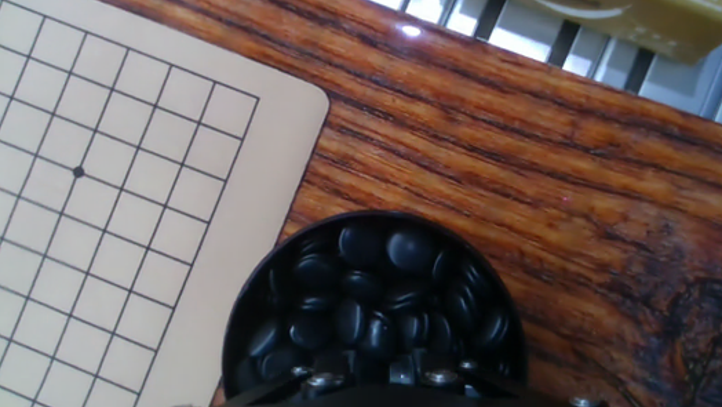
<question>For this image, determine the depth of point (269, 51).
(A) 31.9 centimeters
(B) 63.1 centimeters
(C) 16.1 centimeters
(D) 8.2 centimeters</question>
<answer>(A)</answer>
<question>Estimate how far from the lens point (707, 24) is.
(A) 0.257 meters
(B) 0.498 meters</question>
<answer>(A)</answer>
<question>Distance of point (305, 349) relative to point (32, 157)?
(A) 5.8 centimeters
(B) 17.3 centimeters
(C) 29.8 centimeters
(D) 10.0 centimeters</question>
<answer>(B)</answer>
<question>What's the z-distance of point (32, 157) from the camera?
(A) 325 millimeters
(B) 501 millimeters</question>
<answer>(A)</answer>
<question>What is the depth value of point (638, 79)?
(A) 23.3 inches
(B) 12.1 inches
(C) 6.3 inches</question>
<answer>(B)</answer>
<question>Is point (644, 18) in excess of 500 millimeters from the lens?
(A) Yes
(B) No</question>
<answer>(B)</answer>
